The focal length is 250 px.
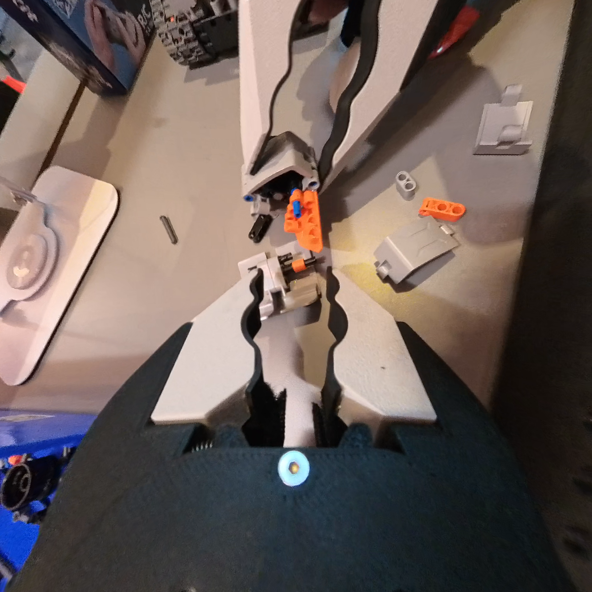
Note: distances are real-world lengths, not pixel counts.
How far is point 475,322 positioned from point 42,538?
0.171 meters

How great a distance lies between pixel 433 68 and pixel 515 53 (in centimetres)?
4.6

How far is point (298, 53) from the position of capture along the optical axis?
0.221 m

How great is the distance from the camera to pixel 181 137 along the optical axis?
9.79 inches

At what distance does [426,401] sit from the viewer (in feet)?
0.215

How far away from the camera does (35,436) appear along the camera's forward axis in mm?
110

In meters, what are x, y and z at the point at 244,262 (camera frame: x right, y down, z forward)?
(-0.039, -0.025, 0.187)

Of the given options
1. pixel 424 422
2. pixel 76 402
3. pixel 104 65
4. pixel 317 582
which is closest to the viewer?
pixel 317 582

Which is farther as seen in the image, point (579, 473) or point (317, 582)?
point (579, 473)

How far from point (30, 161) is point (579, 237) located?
22.32 inches

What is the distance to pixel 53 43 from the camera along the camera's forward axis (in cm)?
25.4

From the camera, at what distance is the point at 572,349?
4.18 inches

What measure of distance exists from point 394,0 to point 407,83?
30 millimetres

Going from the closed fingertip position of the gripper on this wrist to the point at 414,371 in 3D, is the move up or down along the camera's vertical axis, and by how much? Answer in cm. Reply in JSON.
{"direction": "down", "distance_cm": 3.8}

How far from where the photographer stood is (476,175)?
0.495 ft

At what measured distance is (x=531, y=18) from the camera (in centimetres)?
16.0

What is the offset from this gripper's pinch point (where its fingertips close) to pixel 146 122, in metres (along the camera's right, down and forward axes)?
(-0.165, -0.175, 0.122)

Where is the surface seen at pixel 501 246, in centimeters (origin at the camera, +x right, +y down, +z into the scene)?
(11.5, -2.7, 13.9)

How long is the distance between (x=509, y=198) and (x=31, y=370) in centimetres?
41.4

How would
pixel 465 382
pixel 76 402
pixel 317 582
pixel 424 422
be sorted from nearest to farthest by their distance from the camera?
pixel 317 582 → pixel 424 422 → pixel 465 382 → pixel 76 402

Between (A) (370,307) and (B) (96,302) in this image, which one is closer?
(A) (370,307)

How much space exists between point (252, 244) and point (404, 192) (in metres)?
0.112

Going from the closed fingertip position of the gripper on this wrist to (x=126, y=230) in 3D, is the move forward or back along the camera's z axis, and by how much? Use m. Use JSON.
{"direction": "forward", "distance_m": 0.095}

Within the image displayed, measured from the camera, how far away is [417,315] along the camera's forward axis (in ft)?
0.477

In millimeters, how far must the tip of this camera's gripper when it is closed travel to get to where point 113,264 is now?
200

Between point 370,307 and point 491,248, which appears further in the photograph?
point 491,248

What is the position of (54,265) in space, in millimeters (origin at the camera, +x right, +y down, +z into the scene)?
(-259, -33, 266)
